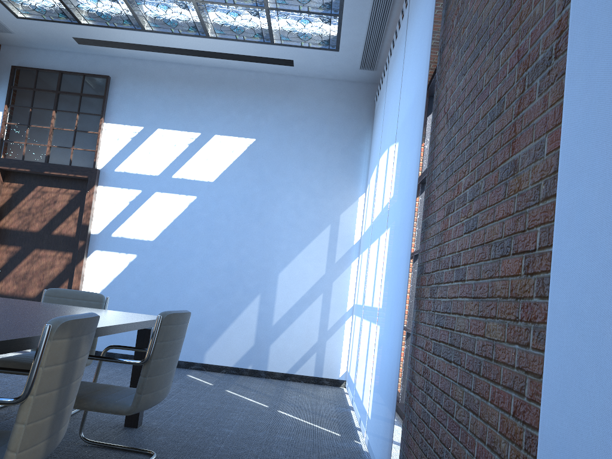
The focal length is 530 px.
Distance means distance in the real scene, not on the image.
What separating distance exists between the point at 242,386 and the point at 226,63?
4124 millimetres

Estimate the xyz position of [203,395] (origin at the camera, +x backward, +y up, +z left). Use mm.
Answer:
(-5243, -1439, 1015)

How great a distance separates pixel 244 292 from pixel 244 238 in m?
0.70

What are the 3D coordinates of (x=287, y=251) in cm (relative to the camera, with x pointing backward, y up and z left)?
(-688, -1, 24)

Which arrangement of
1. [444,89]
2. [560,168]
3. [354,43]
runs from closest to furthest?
[560,168], [444,89], [354,43]

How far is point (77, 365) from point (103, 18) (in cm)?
535

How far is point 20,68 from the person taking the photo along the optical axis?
7.10 metres

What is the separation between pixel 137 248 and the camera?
22.7 feet

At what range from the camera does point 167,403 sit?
4.74 metres

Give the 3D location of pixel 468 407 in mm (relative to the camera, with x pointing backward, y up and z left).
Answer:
(-1879, -558, -578)

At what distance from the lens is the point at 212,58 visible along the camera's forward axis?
6.85 m

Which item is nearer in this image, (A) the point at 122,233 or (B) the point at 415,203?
(B) the point at 415,203

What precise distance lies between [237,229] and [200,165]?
0.99 metres

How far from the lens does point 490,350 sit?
172cm

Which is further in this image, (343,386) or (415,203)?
(343,386)

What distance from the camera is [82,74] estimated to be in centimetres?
706

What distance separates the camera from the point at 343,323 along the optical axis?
6787mm

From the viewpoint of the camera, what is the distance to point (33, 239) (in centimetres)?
701

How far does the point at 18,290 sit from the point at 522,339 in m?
7.02

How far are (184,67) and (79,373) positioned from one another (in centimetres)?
585

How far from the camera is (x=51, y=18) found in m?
6.29

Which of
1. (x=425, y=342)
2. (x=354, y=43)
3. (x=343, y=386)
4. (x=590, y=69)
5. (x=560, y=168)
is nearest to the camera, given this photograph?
(x=590, y=69)

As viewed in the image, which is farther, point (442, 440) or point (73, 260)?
point (73, 260)
